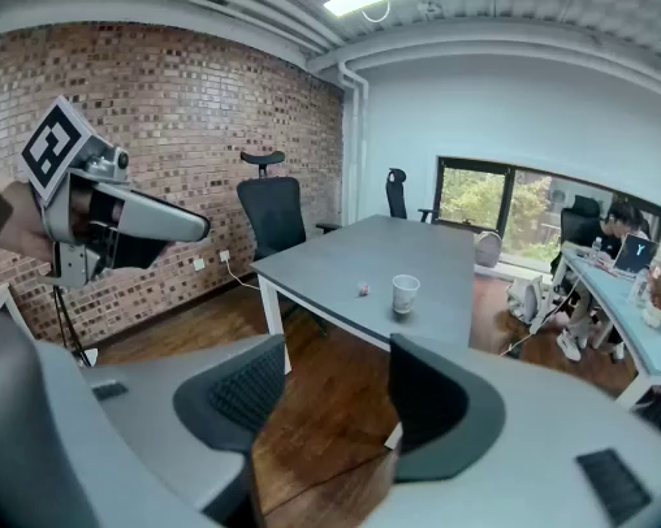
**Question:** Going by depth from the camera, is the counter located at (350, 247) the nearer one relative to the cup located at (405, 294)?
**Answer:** no

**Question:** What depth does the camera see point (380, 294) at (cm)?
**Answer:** 58.0 centimeters, roughly.

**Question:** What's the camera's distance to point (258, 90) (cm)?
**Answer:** Roughly 133.8 centimeters from the viewpoint.

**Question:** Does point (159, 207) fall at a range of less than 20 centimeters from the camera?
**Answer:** yes

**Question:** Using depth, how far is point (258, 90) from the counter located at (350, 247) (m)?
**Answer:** It's about 1.719 meters.

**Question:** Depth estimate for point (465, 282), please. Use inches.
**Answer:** Point (465, 282) sits about 23.8 inches away.

